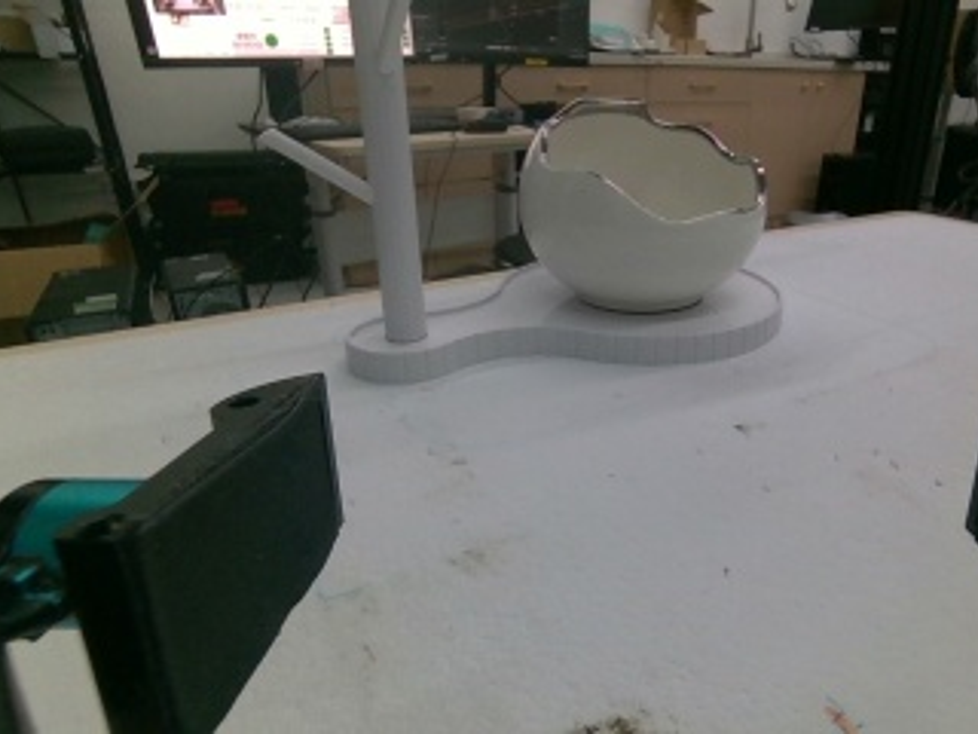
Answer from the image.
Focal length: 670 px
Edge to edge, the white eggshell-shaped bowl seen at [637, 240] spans twelve centimetres.
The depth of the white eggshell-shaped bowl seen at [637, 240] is thirty-two centimetres.
